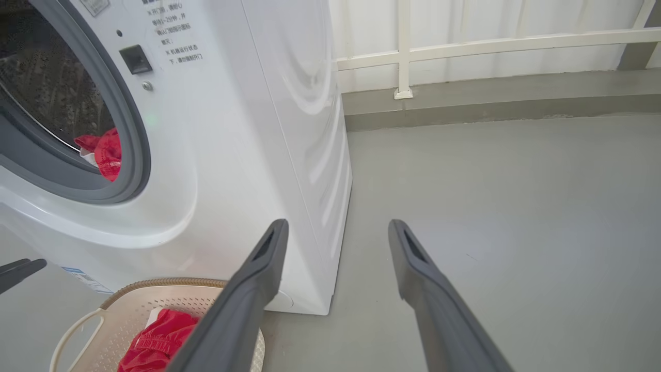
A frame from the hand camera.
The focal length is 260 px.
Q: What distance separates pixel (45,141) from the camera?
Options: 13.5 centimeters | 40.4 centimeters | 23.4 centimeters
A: 40.4 centimeters
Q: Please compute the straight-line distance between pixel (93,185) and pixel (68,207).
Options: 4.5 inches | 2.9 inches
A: 2.9 inches
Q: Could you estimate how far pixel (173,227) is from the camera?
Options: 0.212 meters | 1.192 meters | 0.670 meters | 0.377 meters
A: 0.377 meters
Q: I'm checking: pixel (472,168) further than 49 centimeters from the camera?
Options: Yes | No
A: Yes
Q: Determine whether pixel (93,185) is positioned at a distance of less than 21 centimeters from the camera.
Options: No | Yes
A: No
